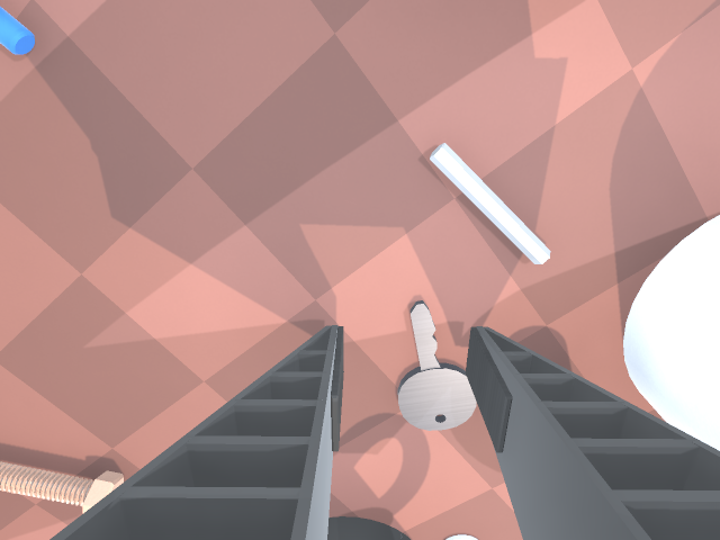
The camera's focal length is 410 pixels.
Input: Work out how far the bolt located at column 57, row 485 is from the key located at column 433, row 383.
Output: 6.1 inches
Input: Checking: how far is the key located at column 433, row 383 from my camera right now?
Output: 5.7 inches
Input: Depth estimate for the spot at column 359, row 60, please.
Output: 4.3 inches
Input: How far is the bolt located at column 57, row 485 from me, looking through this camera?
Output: 6.4 inches
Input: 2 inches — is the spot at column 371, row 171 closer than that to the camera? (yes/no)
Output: no
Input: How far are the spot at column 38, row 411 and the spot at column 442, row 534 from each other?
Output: 6.9 inches
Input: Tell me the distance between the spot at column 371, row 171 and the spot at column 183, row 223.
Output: 2.4 inches
